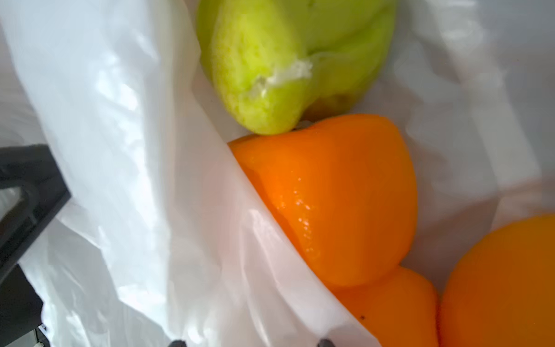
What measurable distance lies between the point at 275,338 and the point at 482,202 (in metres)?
0.09

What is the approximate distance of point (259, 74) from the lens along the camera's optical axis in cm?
9.7

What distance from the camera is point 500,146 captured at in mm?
120

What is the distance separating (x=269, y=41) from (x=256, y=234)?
0.06 metres

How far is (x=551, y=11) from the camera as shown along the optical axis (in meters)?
0.11

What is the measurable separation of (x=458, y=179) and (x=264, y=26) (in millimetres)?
93

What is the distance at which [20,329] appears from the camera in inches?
10.10

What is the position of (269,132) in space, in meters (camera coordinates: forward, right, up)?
(0.109, -0.003, 0.013)

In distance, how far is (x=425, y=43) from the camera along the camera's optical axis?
0.12 m

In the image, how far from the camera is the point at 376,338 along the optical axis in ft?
0.33

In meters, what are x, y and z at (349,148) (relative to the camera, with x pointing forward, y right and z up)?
(0.104, 0.023, 0.007)

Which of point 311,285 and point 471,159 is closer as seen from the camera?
point 311,285

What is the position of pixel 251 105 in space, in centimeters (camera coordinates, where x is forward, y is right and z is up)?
(10.3, -0.9, 2.1)

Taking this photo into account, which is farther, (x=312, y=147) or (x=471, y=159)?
(x=471, y=159)

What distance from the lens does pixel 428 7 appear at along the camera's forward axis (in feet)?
0.39

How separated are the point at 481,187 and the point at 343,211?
6.2 centimetres

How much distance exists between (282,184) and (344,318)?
43mm

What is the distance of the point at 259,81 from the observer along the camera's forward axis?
9.8cm

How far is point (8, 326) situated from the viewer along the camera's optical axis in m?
0.25

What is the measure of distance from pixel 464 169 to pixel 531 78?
0.03 m
